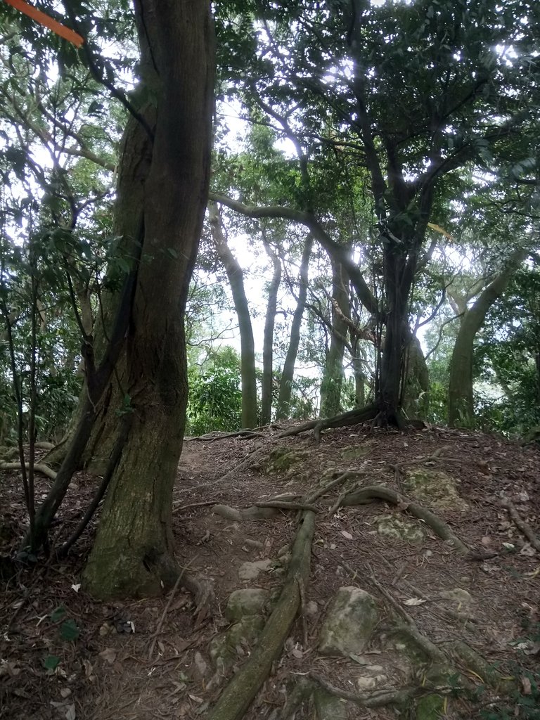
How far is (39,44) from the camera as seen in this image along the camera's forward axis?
347cm

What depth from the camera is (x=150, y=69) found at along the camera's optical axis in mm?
3316

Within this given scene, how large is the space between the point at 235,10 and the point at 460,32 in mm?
2582

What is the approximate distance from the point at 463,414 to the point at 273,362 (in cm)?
671

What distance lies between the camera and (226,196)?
36.7 ft

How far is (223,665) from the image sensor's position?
3.23 metres

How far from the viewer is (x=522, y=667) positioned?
305cm

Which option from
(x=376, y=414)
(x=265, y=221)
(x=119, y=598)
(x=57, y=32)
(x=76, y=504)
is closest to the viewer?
(x=57, y=32)

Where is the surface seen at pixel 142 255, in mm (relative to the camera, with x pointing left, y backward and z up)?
(763, -3393, 624)

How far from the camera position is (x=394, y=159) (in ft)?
23.0

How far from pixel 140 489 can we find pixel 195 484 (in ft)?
6.34

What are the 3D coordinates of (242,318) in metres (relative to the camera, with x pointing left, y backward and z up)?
(0.63, -13.13, 0.95)

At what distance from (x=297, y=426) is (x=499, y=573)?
150 inches

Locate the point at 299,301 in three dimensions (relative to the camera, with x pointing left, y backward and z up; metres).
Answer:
(-0.68, -12.94, 1.32)

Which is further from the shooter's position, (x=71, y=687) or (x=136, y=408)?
(x=136, y=408)

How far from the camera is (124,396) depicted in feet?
12.0

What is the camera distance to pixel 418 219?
6.34 meters

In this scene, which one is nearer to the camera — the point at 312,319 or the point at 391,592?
the point at 391,592

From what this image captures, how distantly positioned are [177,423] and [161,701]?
5.46ft

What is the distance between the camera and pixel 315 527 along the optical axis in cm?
447

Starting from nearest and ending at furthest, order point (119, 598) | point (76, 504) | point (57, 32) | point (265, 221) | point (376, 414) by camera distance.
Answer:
point (57, 32) < point (119, 598) < point (76, 504) < point (376, 414) < point (265, 221)

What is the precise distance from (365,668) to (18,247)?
9.61ft

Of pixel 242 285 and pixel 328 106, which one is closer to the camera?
pixel 328 106
